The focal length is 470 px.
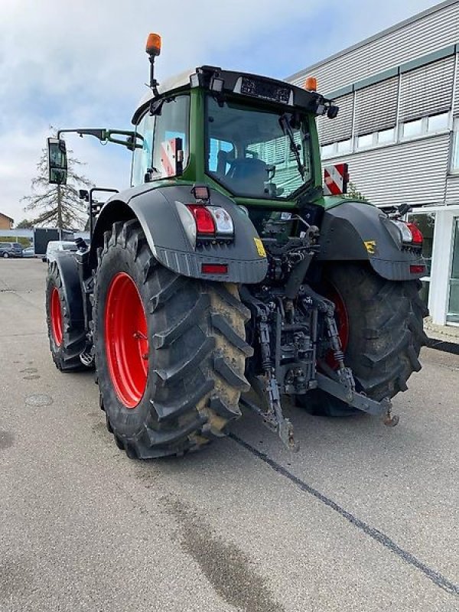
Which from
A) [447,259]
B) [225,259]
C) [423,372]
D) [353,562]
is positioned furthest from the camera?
[447,259]

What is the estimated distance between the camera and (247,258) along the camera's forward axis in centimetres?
265

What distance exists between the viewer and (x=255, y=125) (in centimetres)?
346

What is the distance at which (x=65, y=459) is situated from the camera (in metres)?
3.21

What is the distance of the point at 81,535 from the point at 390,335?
2445 mm

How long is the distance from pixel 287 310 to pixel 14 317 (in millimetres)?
7647

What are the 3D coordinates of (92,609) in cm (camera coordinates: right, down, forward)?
(-55, 123, 191)

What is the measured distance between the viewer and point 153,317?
271 centimetres

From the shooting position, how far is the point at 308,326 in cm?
346

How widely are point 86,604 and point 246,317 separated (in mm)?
1574

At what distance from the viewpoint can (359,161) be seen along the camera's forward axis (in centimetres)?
1230

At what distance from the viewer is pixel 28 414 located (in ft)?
13.2

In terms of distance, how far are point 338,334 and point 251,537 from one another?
1703mm

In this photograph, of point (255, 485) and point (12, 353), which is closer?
point (255, 485)

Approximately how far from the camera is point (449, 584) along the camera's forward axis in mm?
2074

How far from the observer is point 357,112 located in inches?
483

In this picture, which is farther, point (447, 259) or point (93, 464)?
point (447, 259)

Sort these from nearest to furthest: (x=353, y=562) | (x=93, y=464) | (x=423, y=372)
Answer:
(x=353, y=562), (x=93, y=464), (x=423, y=372)

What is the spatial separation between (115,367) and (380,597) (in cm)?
235

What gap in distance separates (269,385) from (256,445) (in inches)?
27.0

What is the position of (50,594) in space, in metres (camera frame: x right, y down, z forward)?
(-0.75, 1.21, 1.98)

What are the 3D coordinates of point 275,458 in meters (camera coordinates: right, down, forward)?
(0.32, 1.05, 3.24)

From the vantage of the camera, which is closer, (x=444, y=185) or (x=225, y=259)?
(x=225, y=259)
